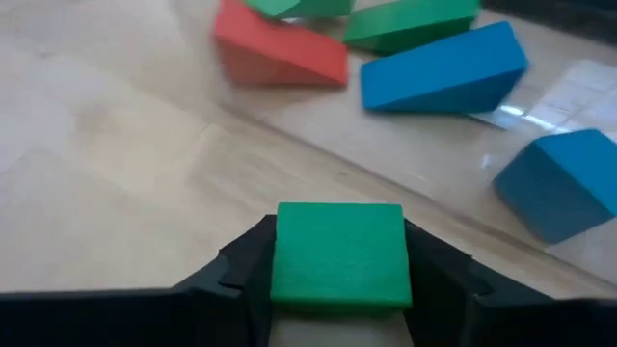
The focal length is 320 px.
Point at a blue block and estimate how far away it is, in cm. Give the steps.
Pixel: (457, 75)
Endpoints: (432, 42), (454, 112)
Size in pixels = √((454 - 432)² + (112 - 42)²) = 73 px
Actual size ≈ 3.1 cm
Distance = focal length × actual size / size in pixels = 320 × 3.1 / 73 = 13.6 cm
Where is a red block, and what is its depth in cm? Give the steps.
Pixel: (273, 53)
Endpoints: (216, 42), (341, 43)
Size in pixels = √((341 - 216)² + (43 - 42)²) = 125 px
Actual size ≈ 5.8 cm
Distance = focal length × actual size / size in pixels = 320 × 5.8 / 125 = 14.8 cm
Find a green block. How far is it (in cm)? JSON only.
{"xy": [341, 260], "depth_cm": 8.6}
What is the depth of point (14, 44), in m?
0.166
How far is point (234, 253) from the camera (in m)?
0.075
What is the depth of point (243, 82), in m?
0.149
